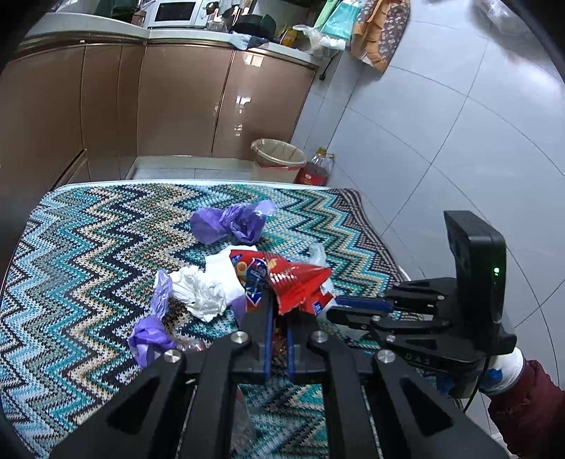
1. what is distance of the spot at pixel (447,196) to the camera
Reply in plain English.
Maybe 53.9 cm.
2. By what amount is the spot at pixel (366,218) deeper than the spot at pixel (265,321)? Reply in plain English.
Depth difference is 30.1 cm.
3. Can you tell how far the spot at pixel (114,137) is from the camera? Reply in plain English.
The spot at pixel (114,137) sits about 59.5 cm away.
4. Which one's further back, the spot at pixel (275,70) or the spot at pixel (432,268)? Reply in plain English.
It's the spot at pixel (275,70).
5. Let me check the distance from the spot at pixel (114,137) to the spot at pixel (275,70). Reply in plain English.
It's about 82.3 cm.
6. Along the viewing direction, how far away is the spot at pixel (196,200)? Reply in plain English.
Close to 28.5 cm.
